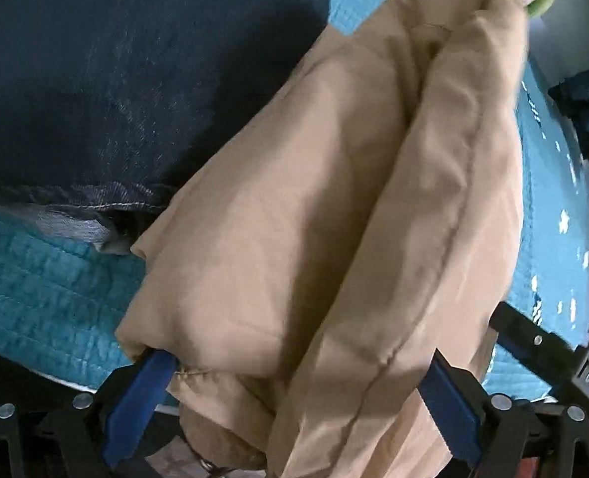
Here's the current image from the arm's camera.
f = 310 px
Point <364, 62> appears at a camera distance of 10.1 cm.
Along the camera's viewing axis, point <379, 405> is 8.5 cm out.
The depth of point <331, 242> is 10.4 cm.
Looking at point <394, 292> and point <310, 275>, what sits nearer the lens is point <394, 292>.
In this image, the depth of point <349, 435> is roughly 8.7 cm.
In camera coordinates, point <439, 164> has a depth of 8.3 cm.
